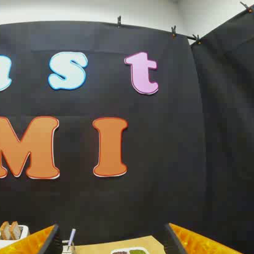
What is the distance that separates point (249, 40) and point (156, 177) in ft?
3.249

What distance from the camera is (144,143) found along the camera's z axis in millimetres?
938

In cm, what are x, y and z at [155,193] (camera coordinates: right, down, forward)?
(13.9, 35.7, 89.6)

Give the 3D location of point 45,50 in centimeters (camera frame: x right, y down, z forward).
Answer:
(-40.7, -46.6, 91.0)

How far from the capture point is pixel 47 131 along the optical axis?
0.814m

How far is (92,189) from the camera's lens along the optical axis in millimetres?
820

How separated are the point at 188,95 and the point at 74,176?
30.77 inches

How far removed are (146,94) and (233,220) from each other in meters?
0.858

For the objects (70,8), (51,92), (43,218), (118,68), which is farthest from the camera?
(70,8)

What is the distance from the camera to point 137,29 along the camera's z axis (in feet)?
3.670

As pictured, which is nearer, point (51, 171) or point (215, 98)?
point (51, 171)

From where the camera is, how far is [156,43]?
1126 millimetres

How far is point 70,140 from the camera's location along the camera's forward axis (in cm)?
83.8

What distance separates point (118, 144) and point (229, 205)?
66.3cm

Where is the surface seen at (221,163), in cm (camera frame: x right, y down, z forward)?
(50.1, 20.8, 96.0)

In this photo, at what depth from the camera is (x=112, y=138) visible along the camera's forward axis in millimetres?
893

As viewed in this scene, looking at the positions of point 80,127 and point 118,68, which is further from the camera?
point 118,68

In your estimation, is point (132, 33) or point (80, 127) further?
point (132, 33)

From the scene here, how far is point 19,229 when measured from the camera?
0.582m

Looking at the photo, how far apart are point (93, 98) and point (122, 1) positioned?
43.31 inches

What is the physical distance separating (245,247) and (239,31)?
131.4 cm

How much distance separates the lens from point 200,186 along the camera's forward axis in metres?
0.972

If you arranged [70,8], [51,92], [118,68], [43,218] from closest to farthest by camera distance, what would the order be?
[43,218]
[51,92]
[118,68]
[70,8]
